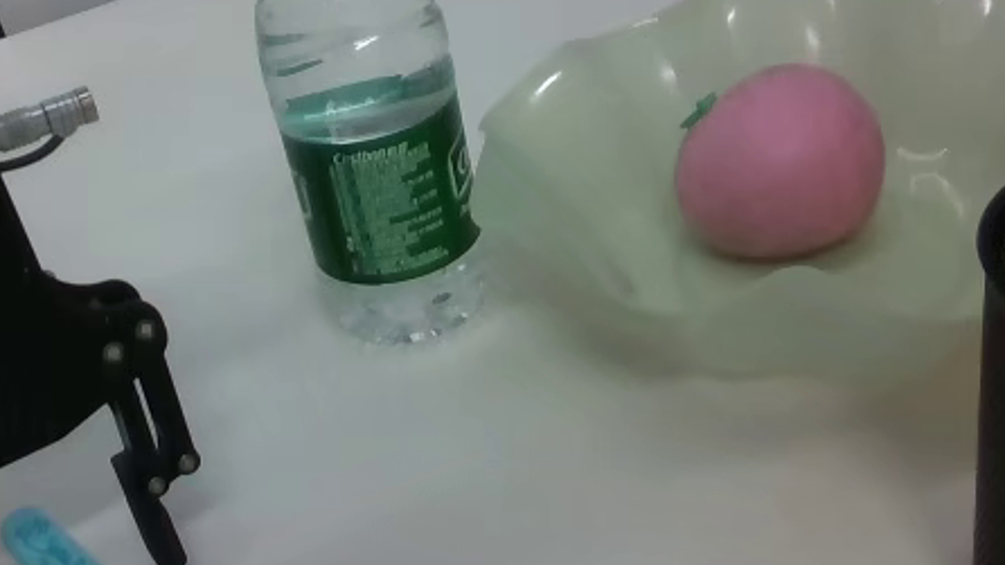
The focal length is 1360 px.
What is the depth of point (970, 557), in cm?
33.9
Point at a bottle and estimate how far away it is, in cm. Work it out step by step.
Location: (352, 41)
Opposite edges: (267, 89), (446, 45)
Apparent size = sqrt((446 - 267)**2 + (89 - 45)**2) = 184 px
True size ~ 5.7 cm
Depth = focal length * true size / apparent size = 1360 * 5.7 / 184 = 42.1 cm
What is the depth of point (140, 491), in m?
0.373
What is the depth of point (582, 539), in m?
0.370
